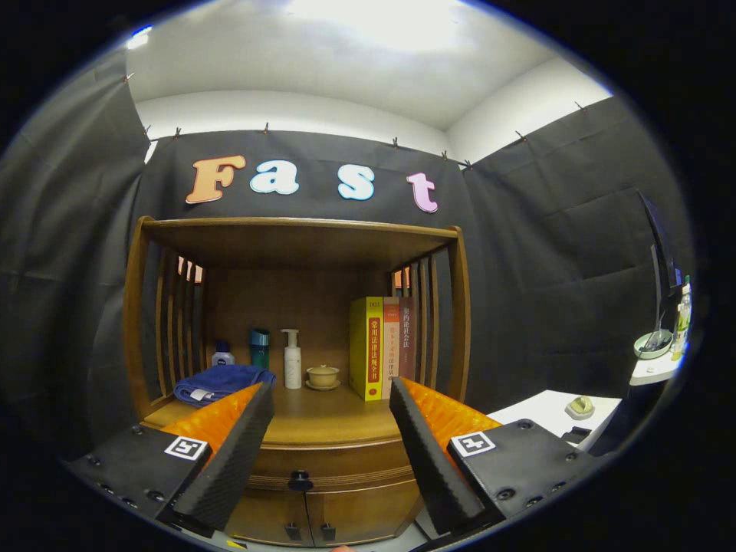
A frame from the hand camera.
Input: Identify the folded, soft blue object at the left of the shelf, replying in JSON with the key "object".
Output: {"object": "cloth"}
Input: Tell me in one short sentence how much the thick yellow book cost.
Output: The photo doesn't show what the yellow book cost, so I can't tell.
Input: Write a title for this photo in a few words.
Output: Gripper facing a wooden cabinet
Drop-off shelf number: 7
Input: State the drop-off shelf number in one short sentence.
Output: The drop-off shelf number is 7.
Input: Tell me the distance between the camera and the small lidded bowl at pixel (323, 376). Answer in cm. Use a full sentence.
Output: The depth at the small lidded bowl at pixel (323, 376) is 73 cm.
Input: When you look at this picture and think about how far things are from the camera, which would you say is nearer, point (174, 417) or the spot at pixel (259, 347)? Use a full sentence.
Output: Between point (174, 417) and the spot at pixel (259, 347), the lens is nearest to point (174, 417).
